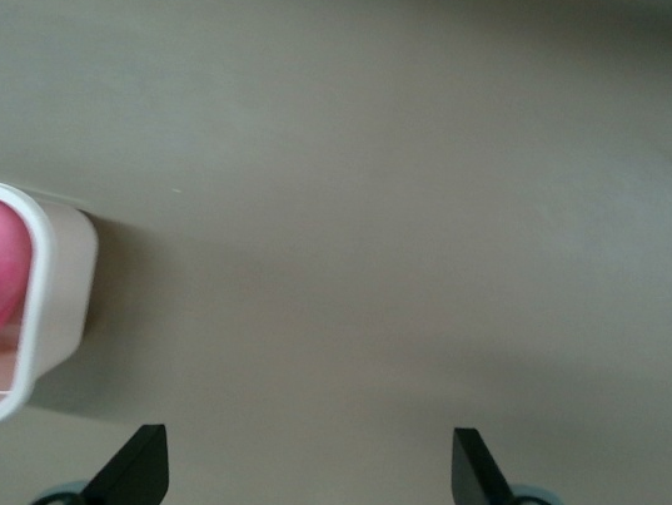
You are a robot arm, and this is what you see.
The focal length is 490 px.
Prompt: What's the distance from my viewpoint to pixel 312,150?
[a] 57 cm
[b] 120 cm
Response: a

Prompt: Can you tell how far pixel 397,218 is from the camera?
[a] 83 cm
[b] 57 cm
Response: b

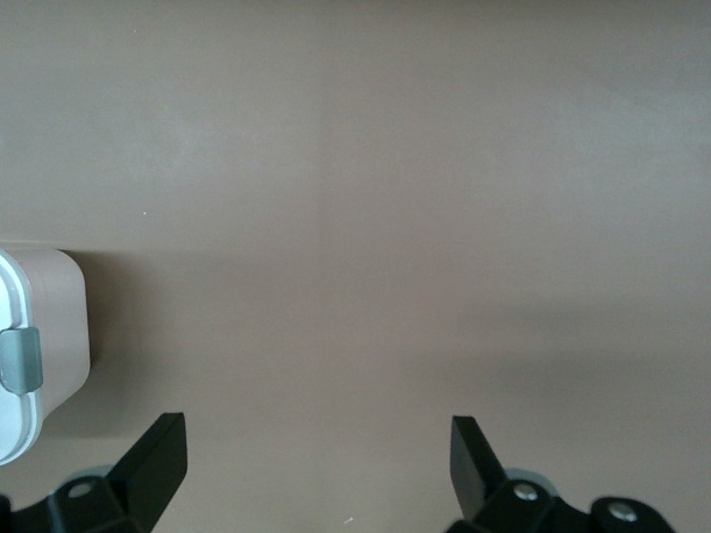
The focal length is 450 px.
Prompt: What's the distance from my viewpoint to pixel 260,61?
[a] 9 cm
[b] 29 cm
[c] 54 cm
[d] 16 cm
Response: c

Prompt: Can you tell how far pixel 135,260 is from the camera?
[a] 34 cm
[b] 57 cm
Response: b

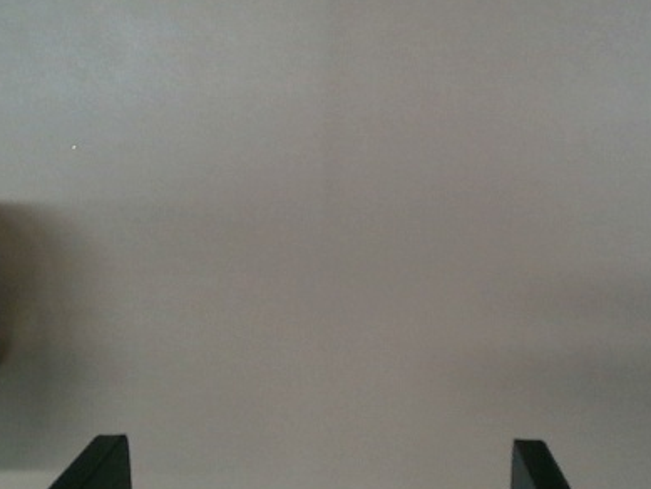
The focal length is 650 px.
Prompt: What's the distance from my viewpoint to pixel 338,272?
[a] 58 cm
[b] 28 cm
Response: a

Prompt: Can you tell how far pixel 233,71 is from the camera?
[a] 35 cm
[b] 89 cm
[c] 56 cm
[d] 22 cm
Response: c

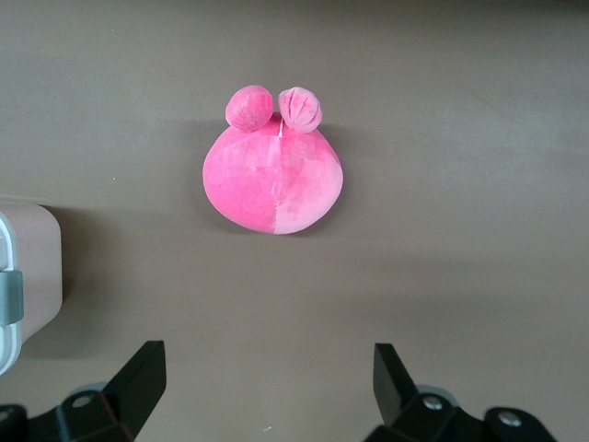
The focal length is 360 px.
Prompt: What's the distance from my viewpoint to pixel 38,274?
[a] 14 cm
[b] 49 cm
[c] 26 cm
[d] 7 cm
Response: b

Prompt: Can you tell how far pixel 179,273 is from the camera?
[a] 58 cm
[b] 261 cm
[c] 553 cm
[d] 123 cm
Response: a

